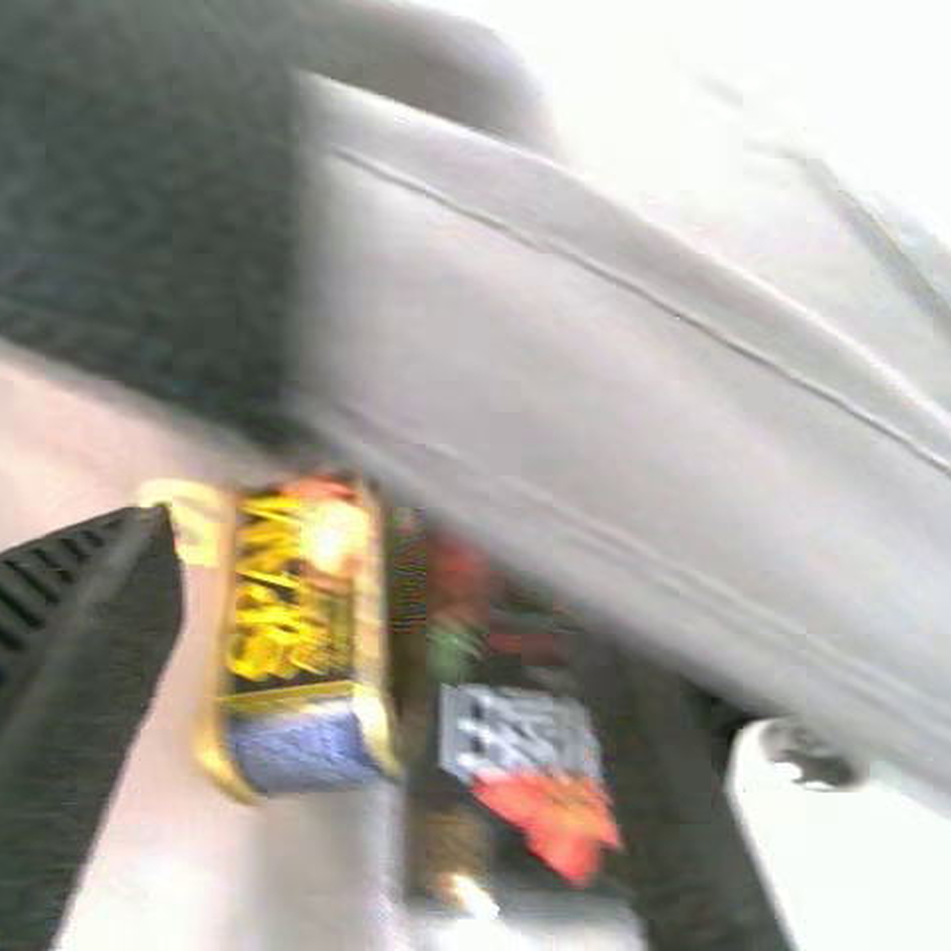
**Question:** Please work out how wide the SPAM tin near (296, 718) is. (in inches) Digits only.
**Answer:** 2

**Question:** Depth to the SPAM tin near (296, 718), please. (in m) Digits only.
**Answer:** 0.21

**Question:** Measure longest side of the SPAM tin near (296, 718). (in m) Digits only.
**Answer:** 0.09

